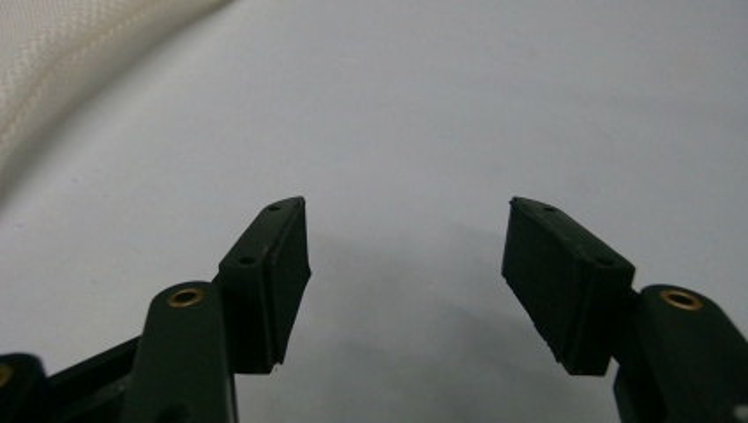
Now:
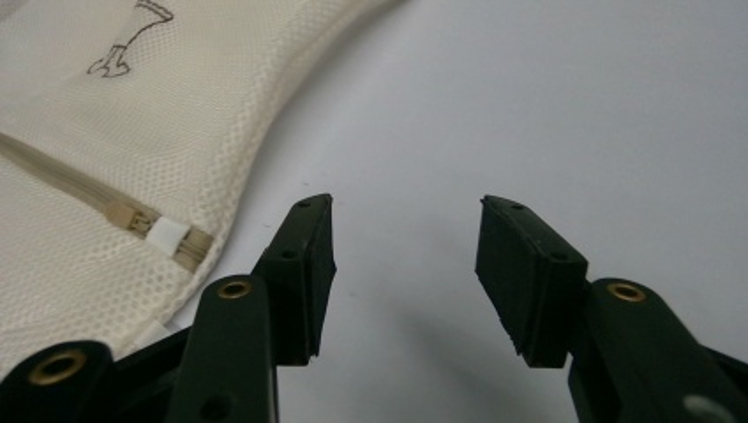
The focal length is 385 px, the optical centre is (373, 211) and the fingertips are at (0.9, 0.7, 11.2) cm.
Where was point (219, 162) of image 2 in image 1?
out of view
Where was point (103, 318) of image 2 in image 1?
out of view
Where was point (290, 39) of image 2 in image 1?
[57, 34]
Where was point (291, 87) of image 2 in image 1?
[63, 84]
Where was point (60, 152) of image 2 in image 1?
out of view
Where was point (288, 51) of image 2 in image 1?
[55, 47]
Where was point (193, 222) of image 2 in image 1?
out of view
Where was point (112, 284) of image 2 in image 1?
out of view
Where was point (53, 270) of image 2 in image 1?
out of view
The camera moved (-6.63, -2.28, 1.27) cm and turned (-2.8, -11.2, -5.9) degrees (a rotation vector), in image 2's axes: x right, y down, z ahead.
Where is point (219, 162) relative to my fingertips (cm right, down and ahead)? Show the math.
Same point in image 1: out of view, so can't triangulate
Depth by eye: about 19.3 cm
Right of the camera = (x - centre x) * depth / focal length = (219 - 373) * 19.3 / 385 = -7.7 cm
Down from the camera = (y - centre y) * depth / focal length = (162 - 211) * 19.3 / 385 = -2.5 cm
Offset = (right, down, depth) - fingertips = (-7.7, -2.5, 19.3) - (0.9, 0.7, 11.2) = (-8.6, -3.2, 8.1) cm
Would the fingertips close on that exact spot? no
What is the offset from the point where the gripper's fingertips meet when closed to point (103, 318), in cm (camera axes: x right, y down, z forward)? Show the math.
Same point in image 1: out of view, so can't triangulate
Depth by eye: about 15.6 cm
Right of the camera: about -11.1 cm
Down from the camera: about 4.4 cm
Offset = (right, down, depth) - fingertips = (-11.1, 4.4, 15.6) - (0.9, 0.7, 11.2) = (-12.0, 3.7, 4.4) cm
Would the fingertips close on that exact spot? no
